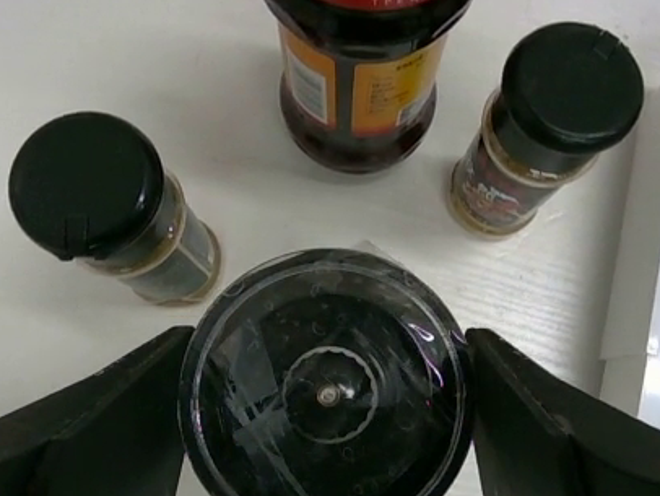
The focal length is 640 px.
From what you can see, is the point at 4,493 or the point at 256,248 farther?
the point at 256,248

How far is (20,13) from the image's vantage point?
0.30 meters

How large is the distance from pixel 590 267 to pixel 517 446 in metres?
0.19

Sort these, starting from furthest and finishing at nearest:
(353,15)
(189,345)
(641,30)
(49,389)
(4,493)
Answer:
1. (641,30)
2. (49,389)
3. (353,15)
4. (189,345)
5. (4,493)

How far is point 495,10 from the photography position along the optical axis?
0.988ft

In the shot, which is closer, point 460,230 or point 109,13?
point 460,230

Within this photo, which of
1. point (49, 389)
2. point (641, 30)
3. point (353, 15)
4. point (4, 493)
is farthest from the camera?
point (641, 30)

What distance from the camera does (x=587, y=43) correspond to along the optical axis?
0.18m

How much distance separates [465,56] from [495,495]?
227 mm

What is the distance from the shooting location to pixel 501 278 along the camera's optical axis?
10.64 inches

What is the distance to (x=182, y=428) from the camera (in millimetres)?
127

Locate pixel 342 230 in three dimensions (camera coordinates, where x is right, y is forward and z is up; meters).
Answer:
(0.006, 0.276, 0.008)

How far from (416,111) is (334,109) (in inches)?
1.36

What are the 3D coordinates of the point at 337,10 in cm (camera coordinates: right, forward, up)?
(0.2, 16.6, 6.1)

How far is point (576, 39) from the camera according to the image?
0.18 meters

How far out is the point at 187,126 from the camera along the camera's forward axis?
0.29 m

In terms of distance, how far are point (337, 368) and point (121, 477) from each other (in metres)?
0.05

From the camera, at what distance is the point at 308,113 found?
0.24m

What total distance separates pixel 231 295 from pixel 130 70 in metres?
0.20

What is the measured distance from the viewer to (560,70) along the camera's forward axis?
0.18 meters

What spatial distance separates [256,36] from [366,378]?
0.21m

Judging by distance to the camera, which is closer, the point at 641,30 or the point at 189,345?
the point at 189,345

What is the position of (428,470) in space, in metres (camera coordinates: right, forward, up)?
(0.020, 0.126, -0.045)
